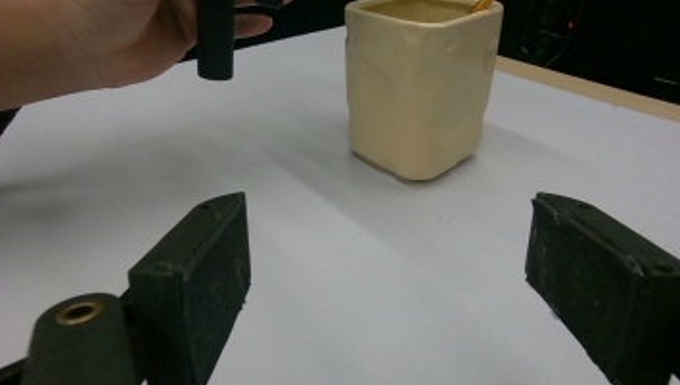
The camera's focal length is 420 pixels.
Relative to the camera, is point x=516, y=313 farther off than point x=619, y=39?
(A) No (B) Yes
A
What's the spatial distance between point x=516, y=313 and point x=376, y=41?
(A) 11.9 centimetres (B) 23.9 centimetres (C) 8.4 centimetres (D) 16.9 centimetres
D
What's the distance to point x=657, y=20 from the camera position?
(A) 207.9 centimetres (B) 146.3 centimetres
B
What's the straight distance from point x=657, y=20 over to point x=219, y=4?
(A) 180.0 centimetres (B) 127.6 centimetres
A
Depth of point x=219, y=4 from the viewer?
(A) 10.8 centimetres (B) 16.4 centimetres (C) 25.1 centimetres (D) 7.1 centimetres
C
